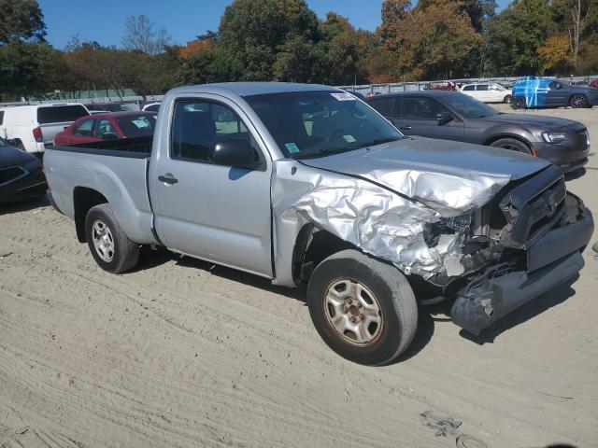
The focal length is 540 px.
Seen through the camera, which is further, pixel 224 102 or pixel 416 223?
pixel 224 102

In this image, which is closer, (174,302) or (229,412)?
(229,412)

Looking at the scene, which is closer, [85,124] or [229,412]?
[229,412]

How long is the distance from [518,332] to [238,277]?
269cm

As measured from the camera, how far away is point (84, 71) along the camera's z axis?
155 feet

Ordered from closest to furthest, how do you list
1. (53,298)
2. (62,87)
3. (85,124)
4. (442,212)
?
1. (442,212)
2. (53,298)
3. (85,124)
4. (62,87)

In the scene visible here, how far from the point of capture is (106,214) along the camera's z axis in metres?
5.59

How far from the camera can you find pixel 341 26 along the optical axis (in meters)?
67.1

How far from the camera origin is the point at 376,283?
11.3 feet

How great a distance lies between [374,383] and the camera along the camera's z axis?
3.57 metres

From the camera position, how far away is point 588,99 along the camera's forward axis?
86.8ft

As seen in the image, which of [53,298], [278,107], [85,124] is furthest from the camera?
[85,124]

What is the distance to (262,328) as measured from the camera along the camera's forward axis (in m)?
4.43

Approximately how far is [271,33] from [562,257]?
54.2 m

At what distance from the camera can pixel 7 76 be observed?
42.3m

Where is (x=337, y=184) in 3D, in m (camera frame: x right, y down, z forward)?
(0.26, -0.27, 3.65)

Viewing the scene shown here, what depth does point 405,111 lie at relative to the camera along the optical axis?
1035 cm

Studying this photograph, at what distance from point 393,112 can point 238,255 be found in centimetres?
700

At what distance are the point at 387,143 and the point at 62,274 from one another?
12.6 ft

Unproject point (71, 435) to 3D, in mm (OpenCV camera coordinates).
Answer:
(-1347, 1253, 3213)

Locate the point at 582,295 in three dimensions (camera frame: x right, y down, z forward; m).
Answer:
(2.43, 0.61, 4.66)

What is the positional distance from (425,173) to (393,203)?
0.30m

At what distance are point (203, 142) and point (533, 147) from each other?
626 centimetres
